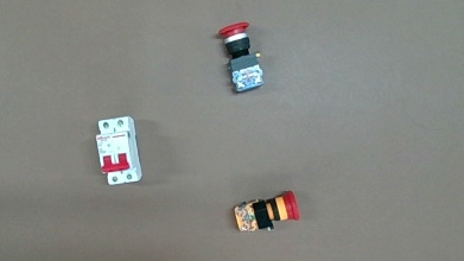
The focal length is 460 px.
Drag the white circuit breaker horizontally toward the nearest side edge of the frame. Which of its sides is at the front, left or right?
left
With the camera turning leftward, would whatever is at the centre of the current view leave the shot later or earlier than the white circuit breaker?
earlier
